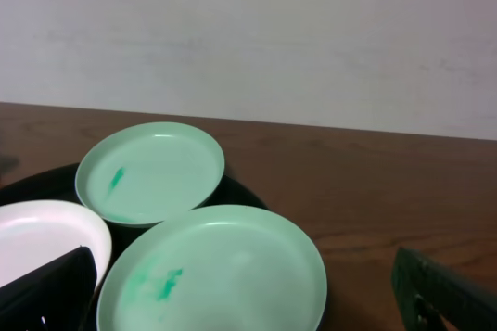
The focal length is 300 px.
If the camera wanted to lean toward the black tray near (x=48, y=185), which way would it lean, left or right? Answer: left
Which side, left or right, should the arm veer to avoid clipping the black tray near (x=48, y=185)? Answer: right
